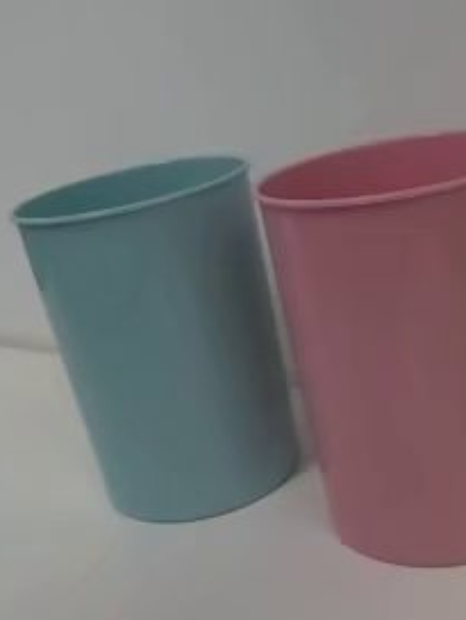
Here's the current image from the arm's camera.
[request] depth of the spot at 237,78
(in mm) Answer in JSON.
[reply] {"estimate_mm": 665}
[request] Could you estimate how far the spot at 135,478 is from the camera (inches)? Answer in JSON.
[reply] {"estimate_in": 24.1}
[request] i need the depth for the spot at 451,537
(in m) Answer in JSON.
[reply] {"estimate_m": 0.487}
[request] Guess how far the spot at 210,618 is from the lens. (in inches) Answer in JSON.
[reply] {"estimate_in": 20.0}
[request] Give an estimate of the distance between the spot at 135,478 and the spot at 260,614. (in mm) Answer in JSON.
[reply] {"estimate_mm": 151}
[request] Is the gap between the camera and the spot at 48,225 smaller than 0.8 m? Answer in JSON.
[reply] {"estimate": true}
